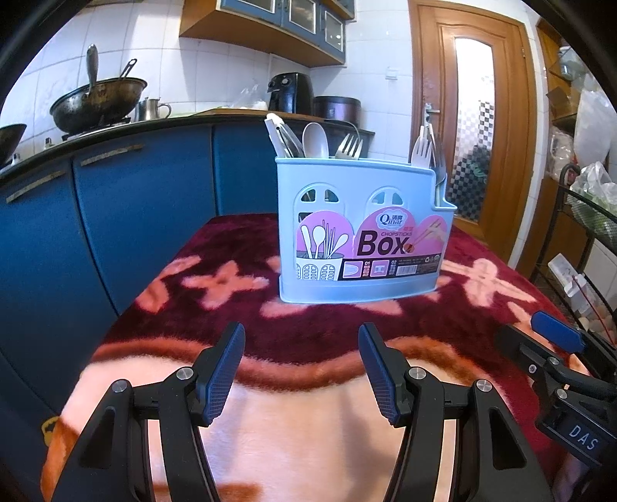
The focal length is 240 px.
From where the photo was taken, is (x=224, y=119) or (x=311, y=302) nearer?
(x=311, y=302)

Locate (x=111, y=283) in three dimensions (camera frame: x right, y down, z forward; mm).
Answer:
(-460, 45, 431)

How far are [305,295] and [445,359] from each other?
0.15 meters

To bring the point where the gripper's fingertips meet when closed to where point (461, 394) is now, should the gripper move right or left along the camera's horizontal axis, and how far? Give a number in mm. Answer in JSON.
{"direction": "right", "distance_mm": 59}

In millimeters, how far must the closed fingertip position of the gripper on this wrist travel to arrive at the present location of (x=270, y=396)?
57

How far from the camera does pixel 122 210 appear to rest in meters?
0.41

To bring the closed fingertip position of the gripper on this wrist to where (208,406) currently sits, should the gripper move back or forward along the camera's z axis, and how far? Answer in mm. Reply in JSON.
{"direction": "back", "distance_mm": 67}

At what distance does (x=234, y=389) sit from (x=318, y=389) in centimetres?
5.8

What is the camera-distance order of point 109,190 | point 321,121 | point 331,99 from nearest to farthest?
point 109,190 → point 321,121 → point 331,99

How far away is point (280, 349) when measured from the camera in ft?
0.58

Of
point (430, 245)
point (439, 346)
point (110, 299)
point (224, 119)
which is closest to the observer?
point (439, 346)

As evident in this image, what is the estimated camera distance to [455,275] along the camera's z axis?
0.28 metres

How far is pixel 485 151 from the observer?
41.21 inches

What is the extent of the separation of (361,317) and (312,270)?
6.3 centimetres

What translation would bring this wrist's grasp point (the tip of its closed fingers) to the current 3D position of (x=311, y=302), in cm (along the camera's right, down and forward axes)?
(0.8, 0.4, 11.0)

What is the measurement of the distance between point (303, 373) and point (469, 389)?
11.6 cm

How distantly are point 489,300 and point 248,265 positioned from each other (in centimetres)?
31.4

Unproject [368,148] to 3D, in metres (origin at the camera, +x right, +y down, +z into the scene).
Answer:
(0.443, -0.798, 1.466)

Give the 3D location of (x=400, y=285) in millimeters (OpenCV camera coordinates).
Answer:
(104, 23, 242)

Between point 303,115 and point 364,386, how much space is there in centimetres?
95.2

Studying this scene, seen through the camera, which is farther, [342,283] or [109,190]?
[109,190]

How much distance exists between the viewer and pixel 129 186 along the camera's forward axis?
40.8 cm

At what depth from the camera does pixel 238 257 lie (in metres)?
0.32

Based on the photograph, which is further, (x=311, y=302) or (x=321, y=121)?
(x=321, y=121)

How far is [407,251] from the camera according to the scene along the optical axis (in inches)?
8.80

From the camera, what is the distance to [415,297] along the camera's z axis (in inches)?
9.38

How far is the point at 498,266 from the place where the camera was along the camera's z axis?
306 mm
